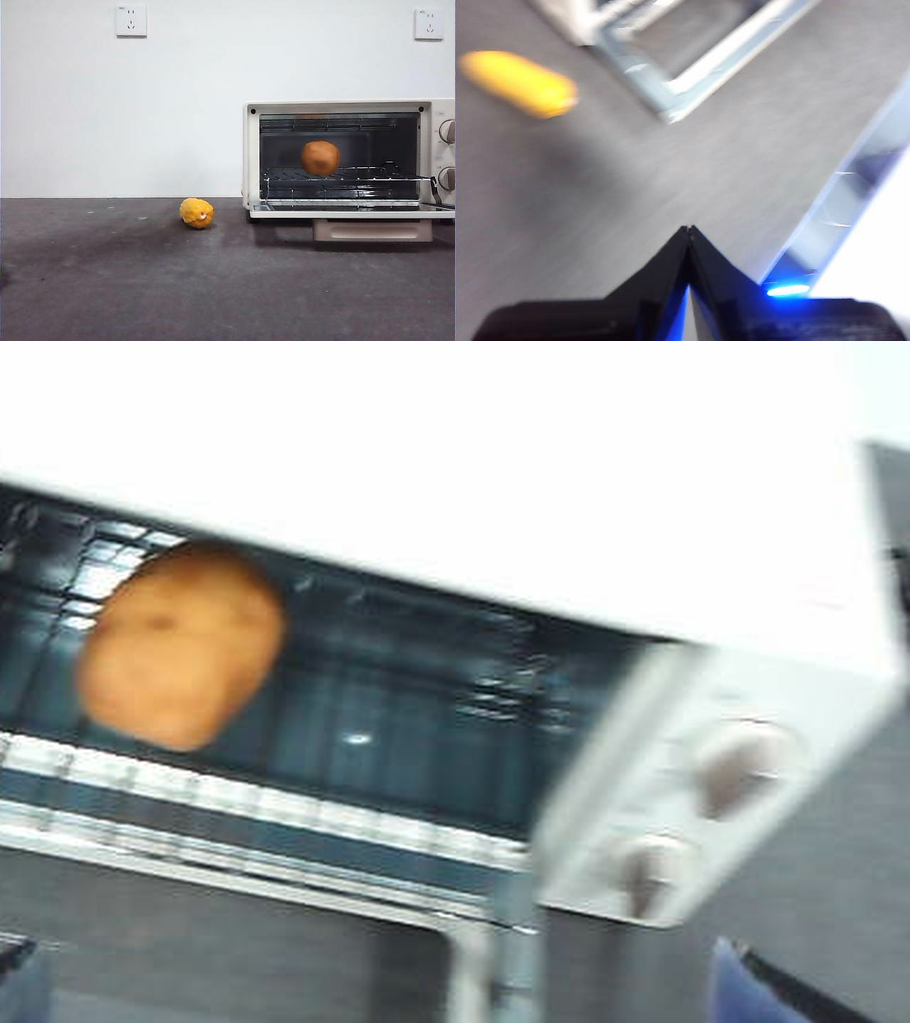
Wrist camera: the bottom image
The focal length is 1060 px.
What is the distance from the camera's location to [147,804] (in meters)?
0.419

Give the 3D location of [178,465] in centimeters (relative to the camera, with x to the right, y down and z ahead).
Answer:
(-8.2, -6.4, 31.6)

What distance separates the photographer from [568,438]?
374 millimetres

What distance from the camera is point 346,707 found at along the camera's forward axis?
485mm

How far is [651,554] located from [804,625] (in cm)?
5.2

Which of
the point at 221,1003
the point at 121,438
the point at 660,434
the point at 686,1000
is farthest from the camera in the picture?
the point at 686,1000

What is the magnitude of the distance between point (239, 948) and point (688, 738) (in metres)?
0.207

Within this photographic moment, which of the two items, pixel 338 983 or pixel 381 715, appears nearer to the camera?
pixel 338 983

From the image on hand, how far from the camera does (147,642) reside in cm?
36.0

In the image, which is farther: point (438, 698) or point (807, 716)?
point (438, 698)

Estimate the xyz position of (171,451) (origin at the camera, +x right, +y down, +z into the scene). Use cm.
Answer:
(-8.4, -6.9, 32.0)

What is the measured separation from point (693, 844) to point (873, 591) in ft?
0.382

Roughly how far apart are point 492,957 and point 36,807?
7.67 inches

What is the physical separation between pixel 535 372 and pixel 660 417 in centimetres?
4.8

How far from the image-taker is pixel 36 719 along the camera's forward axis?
1.357 feet

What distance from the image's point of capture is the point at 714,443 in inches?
15.50

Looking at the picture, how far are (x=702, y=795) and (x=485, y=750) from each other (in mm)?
132

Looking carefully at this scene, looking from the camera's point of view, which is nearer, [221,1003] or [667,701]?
[667,701]

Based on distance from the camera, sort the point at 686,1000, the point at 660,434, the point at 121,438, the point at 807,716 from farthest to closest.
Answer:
the point at 686,1000
the point at 660,434
the point at 807,716
the point at 121,438

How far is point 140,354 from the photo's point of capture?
343 millimetres

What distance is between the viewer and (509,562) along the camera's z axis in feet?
1.075

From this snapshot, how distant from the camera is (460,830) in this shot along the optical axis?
17.52 inches

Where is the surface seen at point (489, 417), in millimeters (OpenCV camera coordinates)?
(12, -89, 370)
